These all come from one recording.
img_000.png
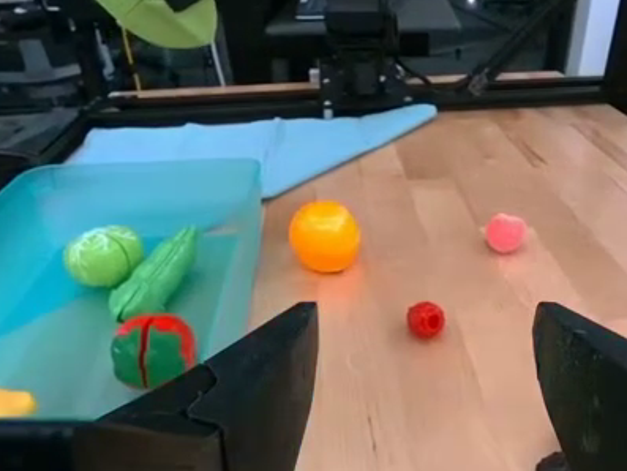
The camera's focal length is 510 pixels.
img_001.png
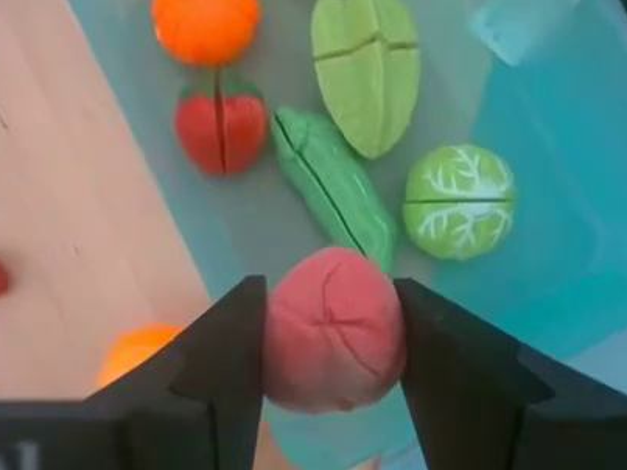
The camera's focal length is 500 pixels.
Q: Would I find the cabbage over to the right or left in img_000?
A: Left.
